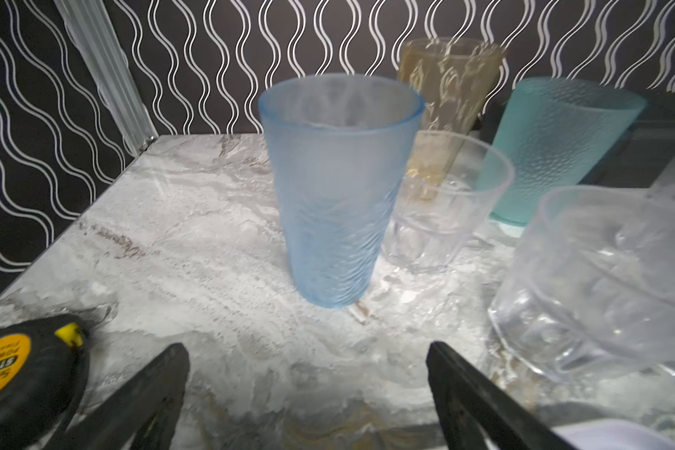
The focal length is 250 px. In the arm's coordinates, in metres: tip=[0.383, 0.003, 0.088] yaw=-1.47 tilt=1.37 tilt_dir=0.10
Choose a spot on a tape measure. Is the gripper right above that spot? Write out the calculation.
Tape measure: at (21, 368)
Going straight down, the gripper lands at: (311, 421)
Gap right in the picture ~ -0.155 m
Gap up in the picture ~ 0.014 m
Picture right, in the arm's axes = (cos(yaw), sin(yaw)) = (cos(-1.47), sin(-1.47)) = (0.101, -0.995)
Picture up, in the arm's axes = (-sin(yaw), cos(yaw)) = (0.995, 0.101)
Move = gap right * picture right + gap up * picture up = -0.155 * (0.101, -0.995) + 0.014 * (0.995, 0.101) = (-0.002, 0.156) m
Goal = tip + move = (0.383, 0.003) + (-0.002, 0.156) = (0.381, 0.159) m
Length of the move = sqrt((-0.002)**2 + 0.156**2) = 0.156 m
Lined up (within 0.02 m)? 0.156 >= 0.02, so no
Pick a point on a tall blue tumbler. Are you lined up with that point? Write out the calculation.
Tall blue tumbler: at (566, 119)
Going straight down, the gripper lands at: (311, 421)
Gap right in the picture ~ 0.189 m
Gap up in the picture ~ 0.143 m
Picture right, in the arm's axes = (cos(yaw), sin(yaw)) = (cos(-1.47), sin(-1.47)) = (0.101, -0.995)
Picture up, in the arm's axes = (-sin(yaw), cos(yaw)) = (0.995, 0.101)
Move = gap right * picture right + gap up * picture up = 0.189 * (0.101, -0.995) + 0.143 * (0.995, 0.101) = (0.161, -0.174) m
Goal = tip + move = (0.383, 0.003) + (0.161, -0.174) = (0.544, -0.171) m
Length of the move = sqrt(0.161**2 + (-0.174)**2) = 0.237 m
Lined up (within 0.02 m)? 0.237 >= 0.02, so no
